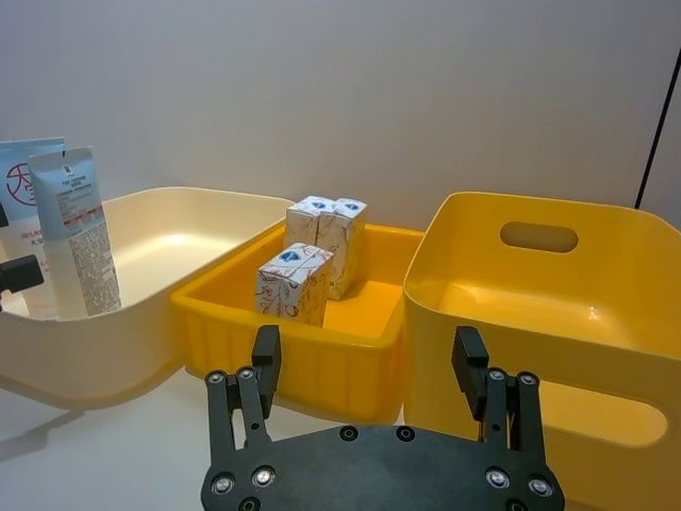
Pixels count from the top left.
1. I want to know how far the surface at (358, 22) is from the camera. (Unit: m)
about 0.463 m
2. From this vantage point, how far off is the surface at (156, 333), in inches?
about 12.8 in
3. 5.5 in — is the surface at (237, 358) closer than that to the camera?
no
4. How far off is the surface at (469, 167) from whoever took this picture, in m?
about 0.474 m
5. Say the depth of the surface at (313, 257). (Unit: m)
about 0.321 m
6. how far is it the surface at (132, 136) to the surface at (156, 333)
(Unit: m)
about 0.429 m
